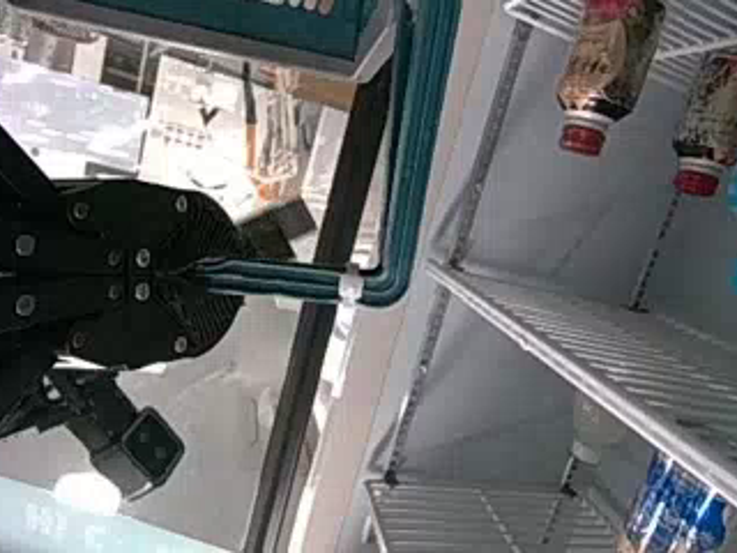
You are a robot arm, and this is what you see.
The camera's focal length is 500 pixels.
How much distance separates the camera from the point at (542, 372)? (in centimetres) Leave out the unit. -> 64.7
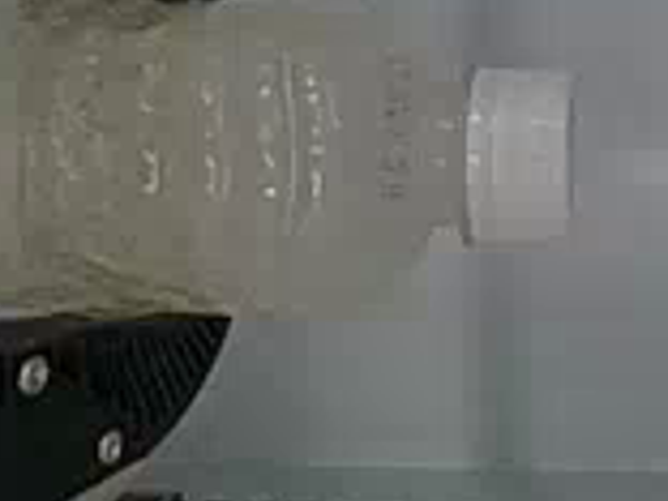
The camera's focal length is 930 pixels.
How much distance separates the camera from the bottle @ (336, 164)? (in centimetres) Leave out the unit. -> 15.4
